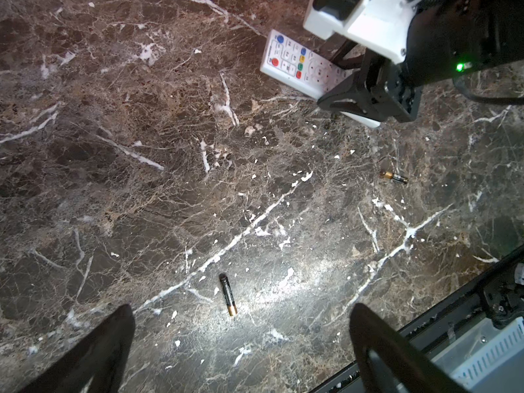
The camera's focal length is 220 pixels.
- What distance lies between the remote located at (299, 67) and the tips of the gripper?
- 26.7 centimetres
